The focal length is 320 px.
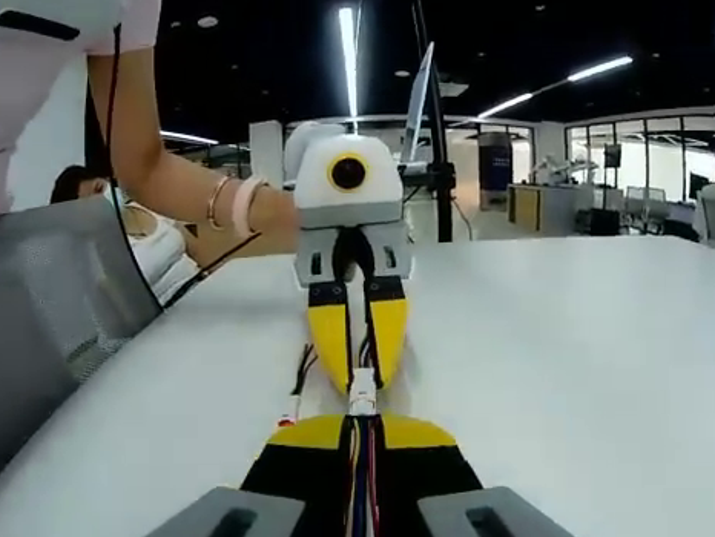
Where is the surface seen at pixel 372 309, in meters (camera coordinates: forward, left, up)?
(0.172, -0.008, -0.022)

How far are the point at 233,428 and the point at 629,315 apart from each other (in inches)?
14.25

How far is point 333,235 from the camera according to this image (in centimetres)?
23.2

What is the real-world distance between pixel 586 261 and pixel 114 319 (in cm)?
65.6

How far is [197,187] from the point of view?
0.978ft

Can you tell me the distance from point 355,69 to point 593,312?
4540 mm

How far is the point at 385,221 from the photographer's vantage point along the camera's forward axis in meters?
0.233

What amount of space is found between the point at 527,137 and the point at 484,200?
1570 millimetres

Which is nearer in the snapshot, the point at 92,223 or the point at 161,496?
the point at 161,496

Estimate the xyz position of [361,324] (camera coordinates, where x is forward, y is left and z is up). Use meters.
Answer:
(0.291, -0.004, -0.051)

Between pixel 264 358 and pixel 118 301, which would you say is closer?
pixel 264 358

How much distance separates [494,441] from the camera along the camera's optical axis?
0.140 m

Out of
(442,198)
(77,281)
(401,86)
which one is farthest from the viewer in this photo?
(401,86)

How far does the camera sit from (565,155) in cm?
497.1

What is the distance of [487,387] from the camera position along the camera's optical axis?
0.607ft

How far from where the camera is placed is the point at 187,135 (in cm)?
478.8

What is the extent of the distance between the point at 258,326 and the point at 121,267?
0.188 m

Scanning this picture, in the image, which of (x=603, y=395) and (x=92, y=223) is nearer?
(x=603, y=395)

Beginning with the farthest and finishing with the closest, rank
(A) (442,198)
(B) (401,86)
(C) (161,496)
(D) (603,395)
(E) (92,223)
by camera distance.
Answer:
1. (B) (401,86)
2. (A) (442,198)
3. (E) (92,223)
4. (D) (603,395)
5. (C) (161,496)

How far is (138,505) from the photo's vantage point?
9.6 centimetres

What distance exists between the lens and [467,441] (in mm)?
144

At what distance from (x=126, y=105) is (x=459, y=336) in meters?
0.401

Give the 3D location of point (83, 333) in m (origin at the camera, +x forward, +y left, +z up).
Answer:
(0.223, 0.263, -0.062)
